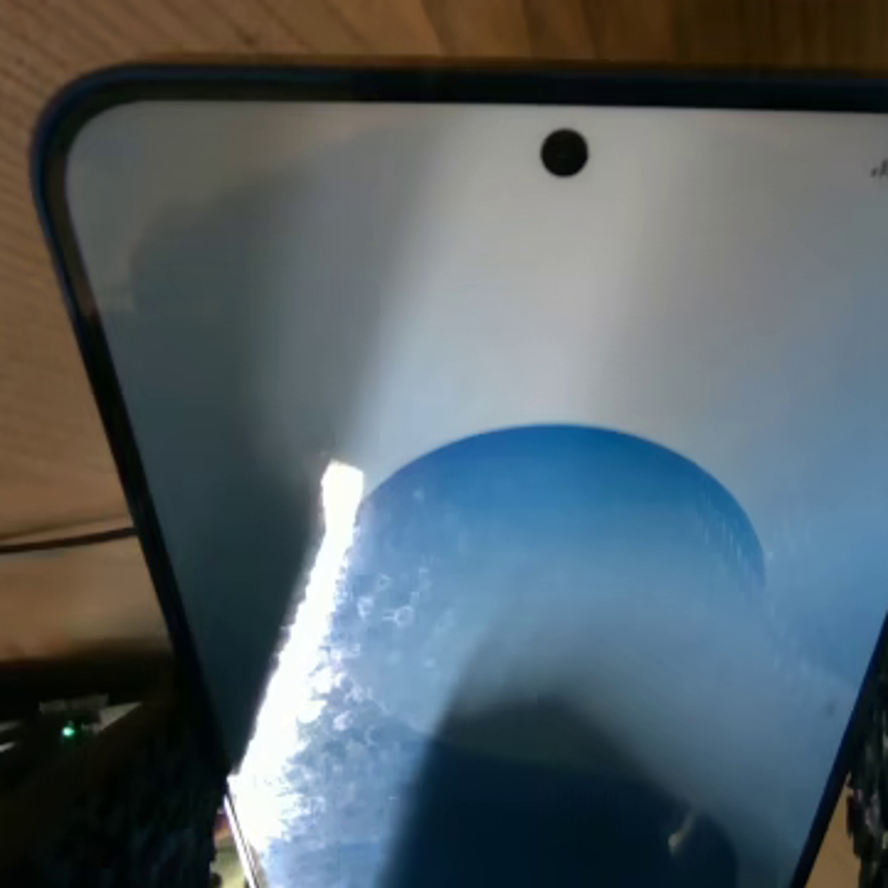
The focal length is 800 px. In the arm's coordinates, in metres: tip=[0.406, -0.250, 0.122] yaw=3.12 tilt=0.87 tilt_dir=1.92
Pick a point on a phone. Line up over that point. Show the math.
Phone: at (546, 334)
Going straight down, the gripper lands at: (536, 727)
Offset right in the image ≈ 0.013 m
Offset up in the image ≈ 0.041 m
Image right, in the arm's axes = (cos(yaw), sin(yaw)) = (cos(3.12), sin(3.12)) = (-1.000, 0.022)
Image up, in the arm's axes = (-sin(yaw), cos(yaw)) = (-0.022, -1.000)
Move = offset right × image right + offset up × image up = 0.013 × (-1.000, 0.022) + 0.041 × (-0.022, -1.000) = (-0.014, -0.041) m
Target = tip + move = (0.406, -0.250) + (-0.014, -0.041) = (0.392, -0.291) m
Distance to move = √((-0.014)² + (-0.041)²) = 0.043 m
Lined up before the move (within 0.02 m)? 0.043 ≥ 0.02, so no
